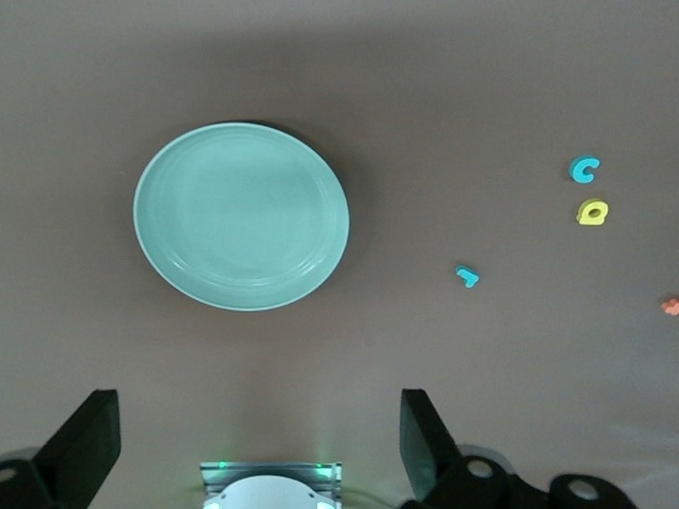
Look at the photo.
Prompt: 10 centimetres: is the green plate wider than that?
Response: yes

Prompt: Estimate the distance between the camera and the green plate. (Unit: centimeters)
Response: 45 centimetres

